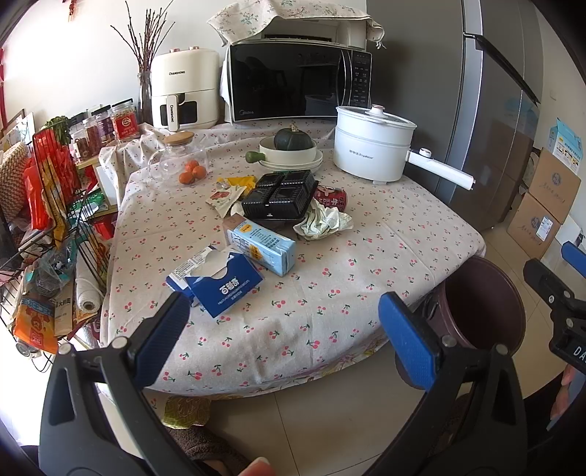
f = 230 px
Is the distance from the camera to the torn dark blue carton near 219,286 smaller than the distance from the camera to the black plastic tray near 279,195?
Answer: yes
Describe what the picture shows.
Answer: A gripper's dark jaws reach toward a table with a floral cloth, holding empty packaging, a microwave, a white pot and other kitchen items.
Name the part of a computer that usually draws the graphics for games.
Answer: the graphics card (GPU)
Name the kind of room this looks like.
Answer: a kitchen or dining area
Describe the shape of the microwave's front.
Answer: rectangular
